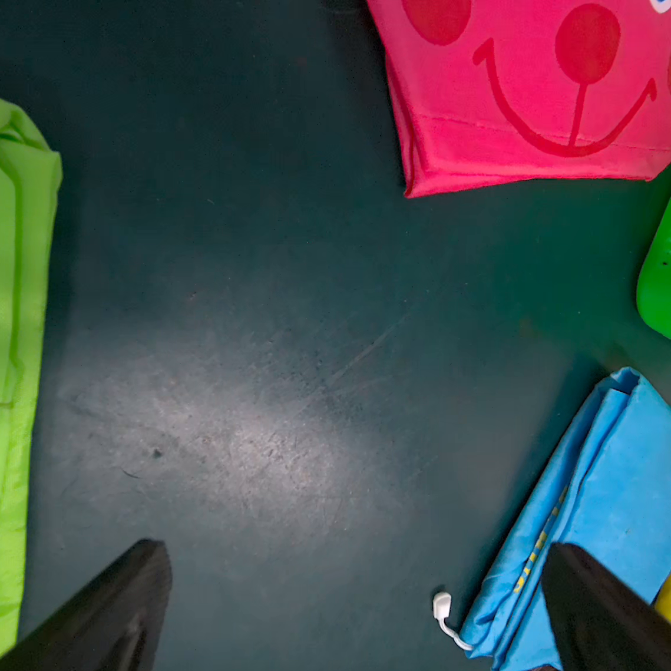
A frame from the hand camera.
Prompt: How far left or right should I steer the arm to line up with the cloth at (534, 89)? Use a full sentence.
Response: The off-center distance of the cloth at (534, 89) from the gripper centerline is 82 mm to the right.

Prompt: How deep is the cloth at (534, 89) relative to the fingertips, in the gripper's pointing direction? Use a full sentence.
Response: In the gripper's forward direction, the gap from the tips to the cloth at (534, 89) measures 152 mm.

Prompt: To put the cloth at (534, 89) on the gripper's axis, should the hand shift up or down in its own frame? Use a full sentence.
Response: To aim directly at the cloth at (534, 89), the end effector must shift, in its own frame, up.

